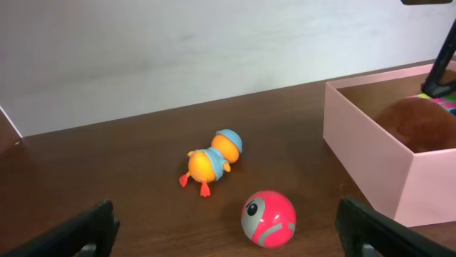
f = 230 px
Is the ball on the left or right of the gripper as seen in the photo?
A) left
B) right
B)
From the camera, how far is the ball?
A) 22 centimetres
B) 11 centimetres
A)
